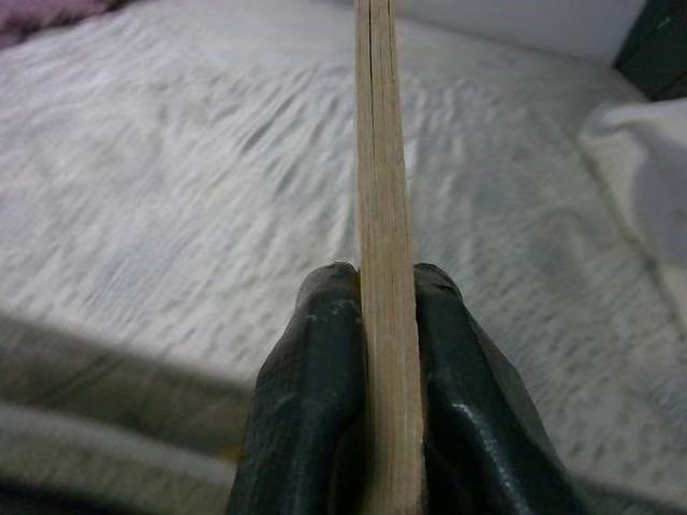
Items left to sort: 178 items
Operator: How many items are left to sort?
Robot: 178 items
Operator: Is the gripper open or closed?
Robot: The gripper is closed on something between its two fingers.
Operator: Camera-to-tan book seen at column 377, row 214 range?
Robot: about 7.8 cm
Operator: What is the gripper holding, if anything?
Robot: It is holding a thin, tan object with fine lines along its edge.
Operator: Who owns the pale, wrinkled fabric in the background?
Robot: Can't tell from the photo.
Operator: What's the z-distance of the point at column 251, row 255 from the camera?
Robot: about 40.5 cm
